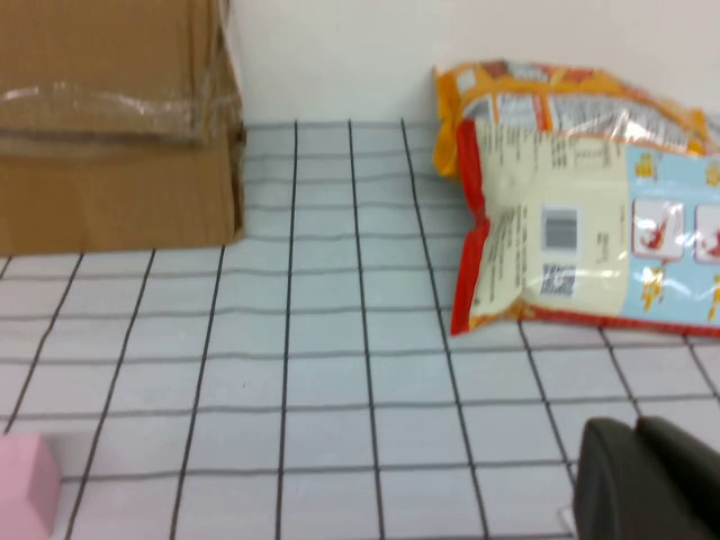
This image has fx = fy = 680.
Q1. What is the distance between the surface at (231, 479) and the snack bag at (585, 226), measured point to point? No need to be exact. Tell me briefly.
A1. roughly 25 cm

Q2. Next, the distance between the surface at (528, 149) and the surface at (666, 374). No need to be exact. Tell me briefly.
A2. Around 16 cm, point to point.

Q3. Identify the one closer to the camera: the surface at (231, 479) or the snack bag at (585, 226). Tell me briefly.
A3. Looks like the surface at (231, 479).

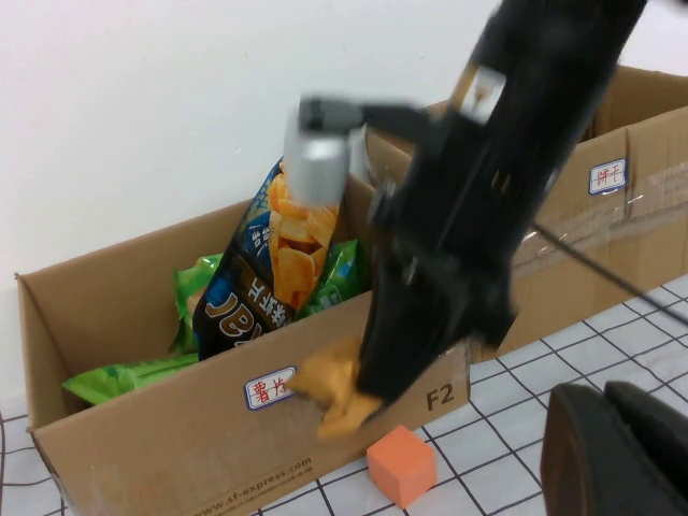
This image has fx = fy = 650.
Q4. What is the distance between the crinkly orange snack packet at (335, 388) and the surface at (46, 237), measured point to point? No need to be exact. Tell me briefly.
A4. roughly 36 cm

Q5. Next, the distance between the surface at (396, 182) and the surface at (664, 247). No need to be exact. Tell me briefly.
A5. Around 26 cm, point to point.

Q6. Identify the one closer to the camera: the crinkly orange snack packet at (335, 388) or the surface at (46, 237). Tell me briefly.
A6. Looks like the crinkly orange snack packet at (335, 388).

